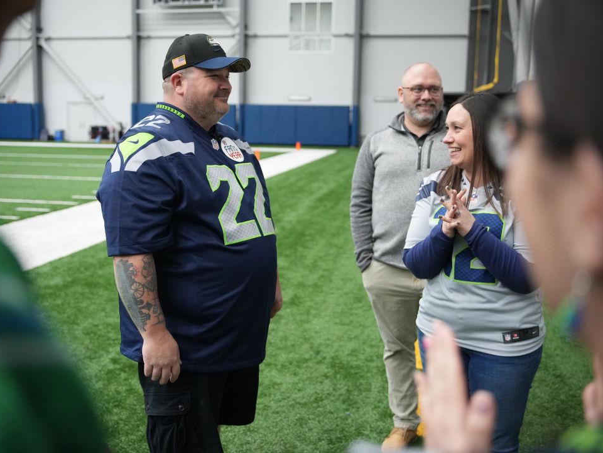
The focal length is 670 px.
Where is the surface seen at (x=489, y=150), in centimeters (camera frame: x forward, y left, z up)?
(54, -15, 6)

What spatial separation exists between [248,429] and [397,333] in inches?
34.2

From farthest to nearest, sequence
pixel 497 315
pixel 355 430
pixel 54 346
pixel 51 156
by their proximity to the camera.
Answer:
pixel 51 156 → pixel 355 430 → pixel 497 315 → pixel 54 346

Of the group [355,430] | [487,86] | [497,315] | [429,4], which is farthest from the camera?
[429,4]

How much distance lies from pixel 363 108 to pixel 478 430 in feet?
71.6

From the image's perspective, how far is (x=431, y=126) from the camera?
9.29 ft

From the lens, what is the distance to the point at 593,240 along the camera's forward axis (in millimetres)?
377

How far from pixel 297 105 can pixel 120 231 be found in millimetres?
20172

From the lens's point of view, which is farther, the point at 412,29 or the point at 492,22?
the point at 412,29

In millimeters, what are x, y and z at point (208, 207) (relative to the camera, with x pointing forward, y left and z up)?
(1998, 280, 56)

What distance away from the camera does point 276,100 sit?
21984 millimetres

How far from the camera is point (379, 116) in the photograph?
21.7 m

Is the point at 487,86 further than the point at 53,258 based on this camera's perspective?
Yes

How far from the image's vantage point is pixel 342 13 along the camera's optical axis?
21058 mm

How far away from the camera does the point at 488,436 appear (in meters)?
0.38

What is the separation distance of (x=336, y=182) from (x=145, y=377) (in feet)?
32.5

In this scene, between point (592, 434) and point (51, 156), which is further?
point (51, 156)

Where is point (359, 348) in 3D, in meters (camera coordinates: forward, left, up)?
(4.24, -0.37, -0.77)

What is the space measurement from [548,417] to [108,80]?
2343cm

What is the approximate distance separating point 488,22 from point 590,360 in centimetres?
1423

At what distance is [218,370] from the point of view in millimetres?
2120

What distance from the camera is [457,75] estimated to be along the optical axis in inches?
808

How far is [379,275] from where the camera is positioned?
300 cm
